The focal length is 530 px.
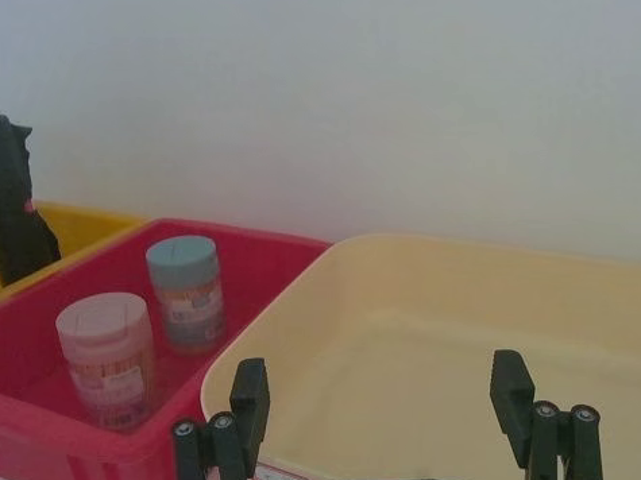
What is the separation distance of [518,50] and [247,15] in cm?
21.4

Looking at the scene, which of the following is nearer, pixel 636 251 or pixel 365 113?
pixel 636 251

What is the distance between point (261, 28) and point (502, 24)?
0.19 metres

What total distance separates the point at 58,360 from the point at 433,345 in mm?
280

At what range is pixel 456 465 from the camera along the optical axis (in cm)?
30.5

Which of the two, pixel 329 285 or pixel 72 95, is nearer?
pixel 329 285

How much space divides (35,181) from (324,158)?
37.4 centimetres

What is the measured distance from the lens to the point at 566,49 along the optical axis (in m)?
0.33

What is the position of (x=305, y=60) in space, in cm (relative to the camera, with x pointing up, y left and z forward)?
(14.1, 1.1, 42.7)

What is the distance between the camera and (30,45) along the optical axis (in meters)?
0.53

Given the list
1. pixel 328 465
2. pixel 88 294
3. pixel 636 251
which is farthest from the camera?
pixel 88 294

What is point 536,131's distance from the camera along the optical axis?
36.4cm

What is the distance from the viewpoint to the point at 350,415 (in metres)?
0.35

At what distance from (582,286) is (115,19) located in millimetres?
446

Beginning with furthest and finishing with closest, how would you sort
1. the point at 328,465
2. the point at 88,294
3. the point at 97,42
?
the point at 97,42
the point at 88,294
the point at 328,465

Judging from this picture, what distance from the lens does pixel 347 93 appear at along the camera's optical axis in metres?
0.42

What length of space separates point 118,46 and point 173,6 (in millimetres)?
71

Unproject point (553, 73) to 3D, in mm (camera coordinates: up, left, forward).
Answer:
(110, -154, 343)

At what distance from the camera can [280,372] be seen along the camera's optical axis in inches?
13.42

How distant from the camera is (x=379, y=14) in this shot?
0.38 meters

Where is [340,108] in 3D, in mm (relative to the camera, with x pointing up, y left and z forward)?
(105, -17, 430)

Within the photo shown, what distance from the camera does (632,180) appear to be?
13.60 inches

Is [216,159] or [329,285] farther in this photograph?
[216,159]
